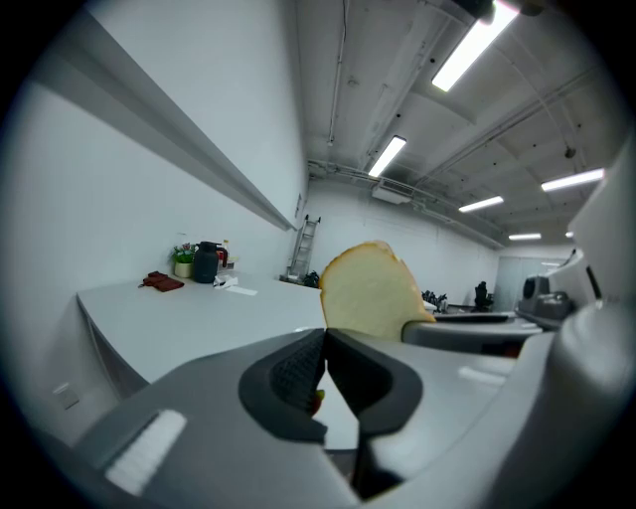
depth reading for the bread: 0.13 metres.
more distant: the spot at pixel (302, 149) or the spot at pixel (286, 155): The spot at pixel (302, 149).
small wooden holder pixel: Not in the image.
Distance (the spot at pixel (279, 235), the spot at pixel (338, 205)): 1.89 metres.
